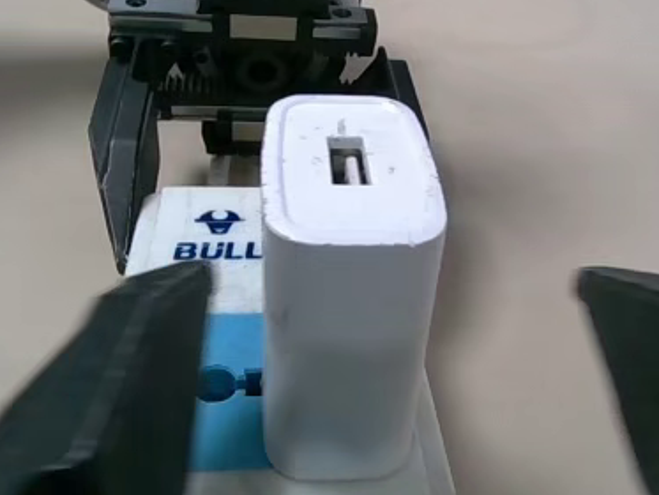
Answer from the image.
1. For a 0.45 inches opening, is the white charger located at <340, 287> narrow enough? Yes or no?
No.
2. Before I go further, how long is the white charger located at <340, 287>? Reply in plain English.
Probably 2.5 inches.
